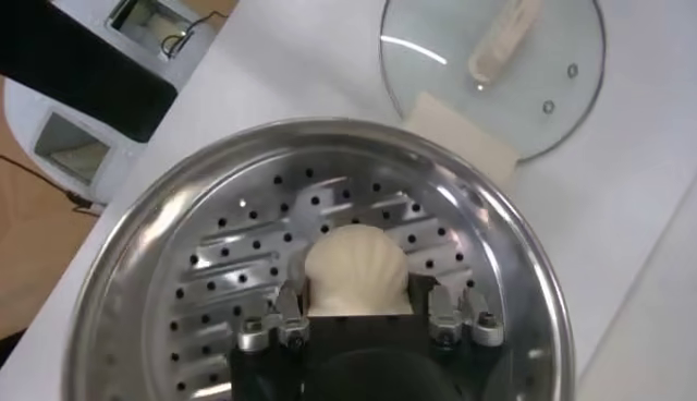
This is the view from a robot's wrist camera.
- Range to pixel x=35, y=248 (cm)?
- Maybe 112.1 cm.
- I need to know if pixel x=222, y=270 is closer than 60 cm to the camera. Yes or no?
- yes
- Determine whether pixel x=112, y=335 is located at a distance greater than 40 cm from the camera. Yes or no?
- no
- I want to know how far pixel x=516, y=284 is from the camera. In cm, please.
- The camera is 25.4 cm from pixel x=516, y=284.
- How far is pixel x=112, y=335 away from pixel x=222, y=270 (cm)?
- roughly 7.9 cm
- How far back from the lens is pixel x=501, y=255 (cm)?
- Roughly 26.0 cm from the viewpoint.
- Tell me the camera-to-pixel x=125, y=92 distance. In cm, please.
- Estimated at 83.1 cm.
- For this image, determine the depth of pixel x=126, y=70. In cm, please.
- Roughly 81.5 cm.
